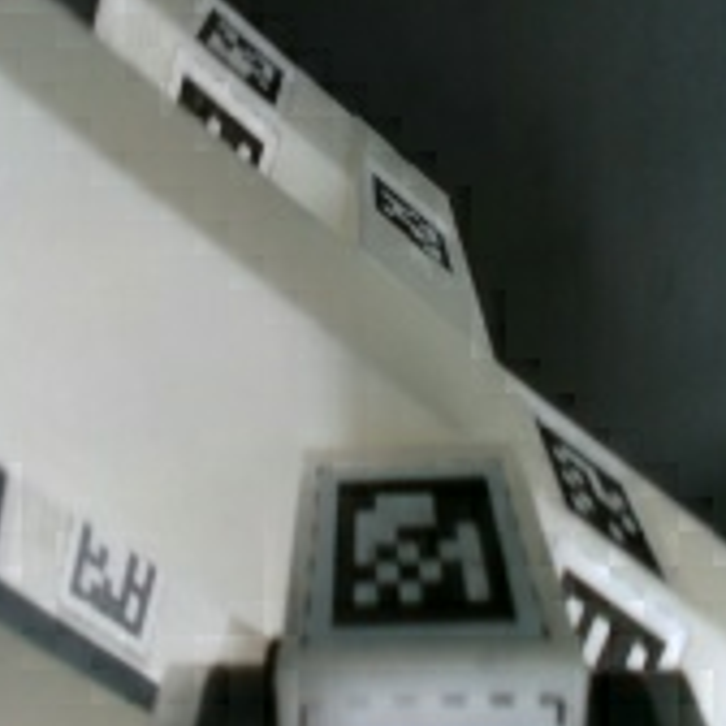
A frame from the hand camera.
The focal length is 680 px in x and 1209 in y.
camera to the surface at x=391, y=41 longer than camera to the surface at x=490, y=706? (Y/N)
Y
What is the distance between the camera and the surface at x=2, y=438 in cm? Just the number.
10.0
In this photo, does the surface at x=693, y=568 lie less than 5 cm from the point the shot was taken from? (Y/N)
N
I'm wondering how far the surface at x=2, y=438 is from the surface at x=270, y=576. Give it in cm. Just the number.
4.0
At what distance from the camera does the surface at x=270, y=576 appear in cm? Just the number.
10.7
